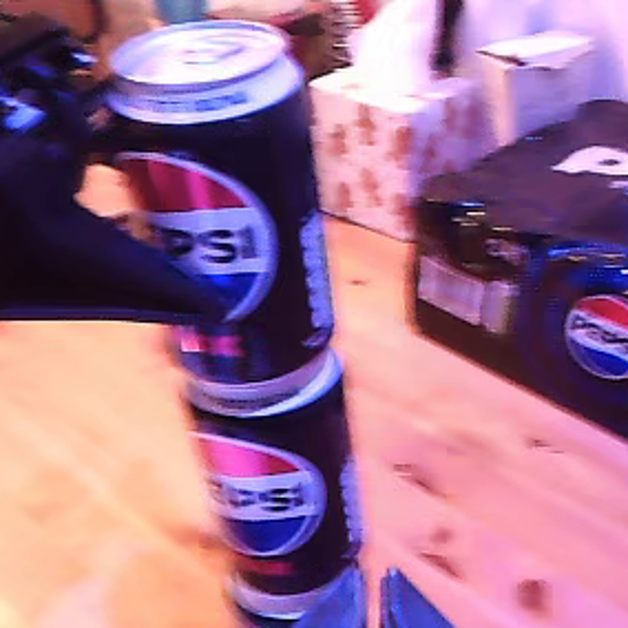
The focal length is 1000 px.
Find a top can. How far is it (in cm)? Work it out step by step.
Location: (215, 69)
Endpoints: (114, 82), (294, 62)
Apparent span = √((294 - 114)² + (82 - 62)²) = 181 px
Actual span ≈ 5.6 cm
Depth = focal length · actual span / apparent span = 1000 · 5.6 / 181 = 30.9 cm
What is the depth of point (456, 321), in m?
0.747
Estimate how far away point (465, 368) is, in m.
0.752
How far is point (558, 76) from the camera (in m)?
0.859
